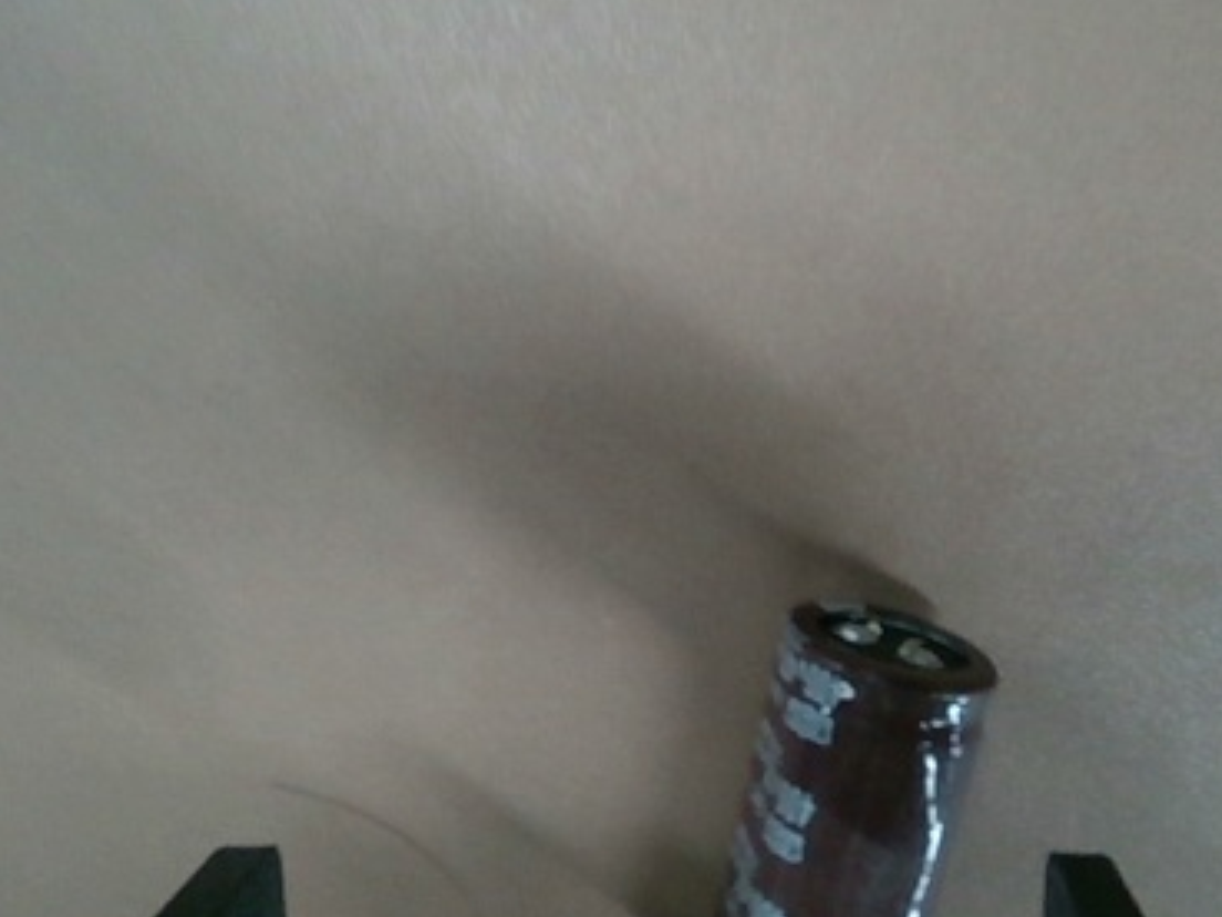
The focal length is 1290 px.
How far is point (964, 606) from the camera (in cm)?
19.0
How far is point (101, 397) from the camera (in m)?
0.181
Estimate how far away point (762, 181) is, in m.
0.177
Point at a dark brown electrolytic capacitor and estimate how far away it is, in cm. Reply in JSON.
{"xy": [845, 855], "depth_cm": 16.7}
